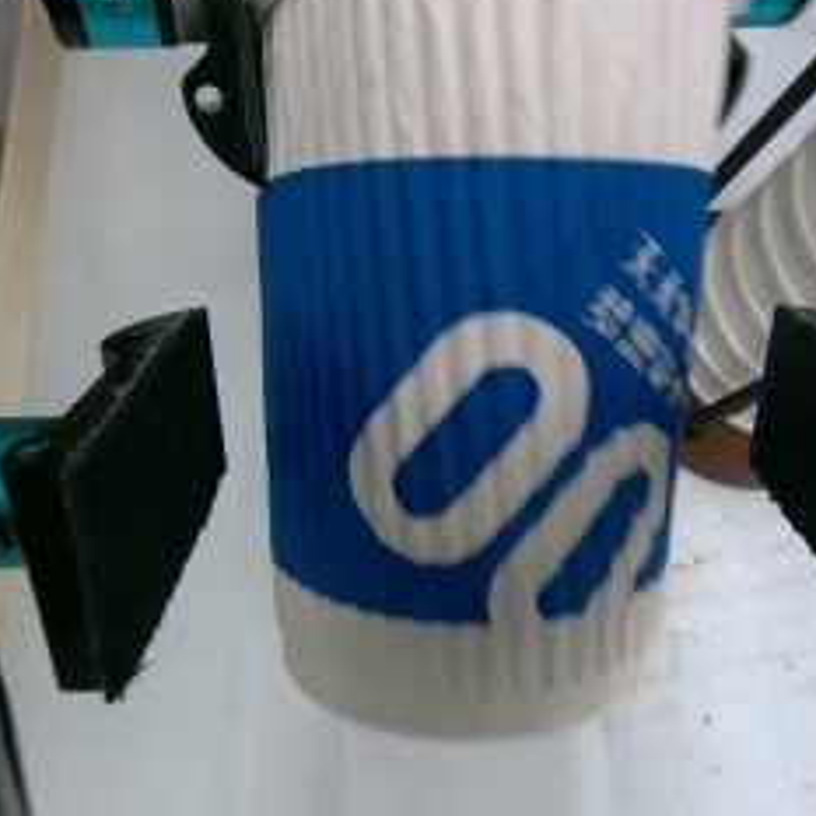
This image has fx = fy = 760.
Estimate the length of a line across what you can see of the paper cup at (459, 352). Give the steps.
Actual size ≈ 5.1 cm
Edge pixels: (264, 349), (685, 357)
Apparent size = √((685 - 264)² + (357 - 349)²) = 421 px
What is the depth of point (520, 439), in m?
0.082
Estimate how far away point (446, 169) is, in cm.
7.7
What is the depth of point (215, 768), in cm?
19.6
